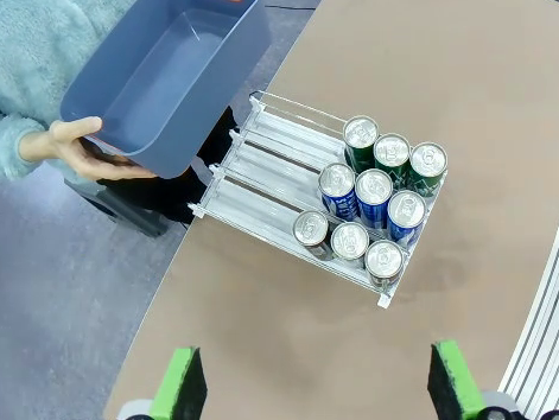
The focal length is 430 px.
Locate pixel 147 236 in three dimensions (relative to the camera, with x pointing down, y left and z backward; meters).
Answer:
(0.113, 0.572, -1.791)

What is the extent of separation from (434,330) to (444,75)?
0.47 meters

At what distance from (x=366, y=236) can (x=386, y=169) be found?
0.341 feet

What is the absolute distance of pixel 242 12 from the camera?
1.937 feet

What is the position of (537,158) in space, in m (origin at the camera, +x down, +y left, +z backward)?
(-0.094, -0.451, -0.654)

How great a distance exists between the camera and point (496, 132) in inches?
27.01

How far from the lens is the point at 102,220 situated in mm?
1869

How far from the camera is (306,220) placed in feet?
1.94

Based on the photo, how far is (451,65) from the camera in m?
0.74

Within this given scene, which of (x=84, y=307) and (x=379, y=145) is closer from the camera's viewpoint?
(x=379, y=145)

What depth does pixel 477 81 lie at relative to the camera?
2.367ft

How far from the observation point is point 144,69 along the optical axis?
616mm

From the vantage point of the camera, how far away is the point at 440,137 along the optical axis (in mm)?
709

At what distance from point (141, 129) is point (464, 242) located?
0.53 meters

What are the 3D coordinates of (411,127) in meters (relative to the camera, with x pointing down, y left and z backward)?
(-0.148, -0.232, -0.726)

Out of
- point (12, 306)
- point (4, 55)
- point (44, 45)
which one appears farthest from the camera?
point (12, 306)

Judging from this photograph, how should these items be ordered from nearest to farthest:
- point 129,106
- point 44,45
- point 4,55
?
point 4,55 → point 44,45 → point 129,106

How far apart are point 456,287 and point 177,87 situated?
529mm

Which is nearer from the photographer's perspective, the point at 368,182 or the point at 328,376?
the point at 368,182

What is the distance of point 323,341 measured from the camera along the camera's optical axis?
659 mm

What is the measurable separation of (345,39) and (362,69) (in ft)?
0.27

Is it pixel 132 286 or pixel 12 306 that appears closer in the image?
pixel 132 286

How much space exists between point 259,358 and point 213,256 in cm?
19.5
